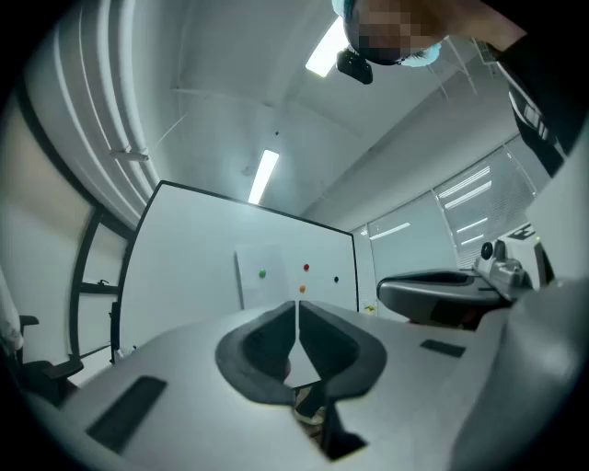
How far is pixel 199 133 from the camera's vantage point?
1.48 m

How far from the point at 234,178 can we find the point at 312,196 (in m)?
1.64

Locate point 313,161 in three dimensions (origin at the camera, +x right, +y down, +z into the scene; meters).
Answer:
(0.308, -1.250, 2.181)

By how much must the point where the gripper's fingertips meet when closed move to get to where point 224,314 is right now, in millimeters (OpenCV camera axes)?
(-279, 249, 343)

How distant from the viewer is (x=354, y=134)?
5.591ft

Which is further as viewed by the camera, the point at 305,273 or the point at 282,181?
the point at 282,181

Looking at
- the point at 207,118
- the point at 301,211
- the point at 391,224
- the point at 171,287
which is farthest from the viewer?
the point at 301,211

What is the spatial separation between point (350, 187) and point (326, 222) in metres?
1.07

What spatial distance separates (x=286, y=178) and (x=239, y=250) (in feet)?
7.45

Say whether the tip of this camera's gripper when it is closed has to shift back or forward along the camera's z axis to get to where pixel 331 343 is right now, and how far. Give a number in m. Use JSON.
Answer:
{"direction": "back", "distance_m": 0.045}

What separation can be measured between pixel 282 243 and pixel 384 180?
2166 mm

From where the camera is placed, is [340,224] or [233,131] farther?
[340,224]

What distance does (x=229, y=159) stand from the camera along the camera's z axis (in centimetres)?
197.7

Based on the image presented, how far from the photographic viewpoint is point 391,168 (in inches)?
70.26

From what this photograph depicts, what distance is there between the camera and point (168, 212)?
18.29 inches

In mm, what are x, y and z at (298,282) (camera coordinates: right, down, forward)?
(16, 230, 642)

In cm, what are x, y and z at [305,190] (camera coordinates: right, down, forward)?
(20.7, -92.7, 282.8)

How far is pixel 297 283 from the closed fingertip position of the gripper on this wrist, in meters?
0.56

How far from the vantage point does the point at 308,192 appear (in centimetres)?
286.9

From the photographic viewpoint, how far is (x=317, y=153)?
2.04 metres

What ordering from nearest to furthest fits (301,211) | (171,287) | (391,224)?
1. (171,287)
2. (391,224)
3. (301,211)

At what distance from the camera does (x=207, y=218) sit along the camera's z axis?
0.54m

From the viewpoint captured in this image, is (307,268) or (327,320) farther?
(307,268)

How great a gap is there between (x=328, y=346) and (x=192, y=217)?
653mm

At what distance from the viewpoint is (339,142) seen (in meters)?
1.84

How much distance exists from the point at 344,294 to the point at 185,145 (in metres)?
2.79

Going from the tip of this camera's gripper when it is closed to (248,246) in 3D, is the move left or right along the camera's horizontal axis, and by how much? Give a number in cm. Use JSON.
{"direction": "left", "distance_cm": 21.5}
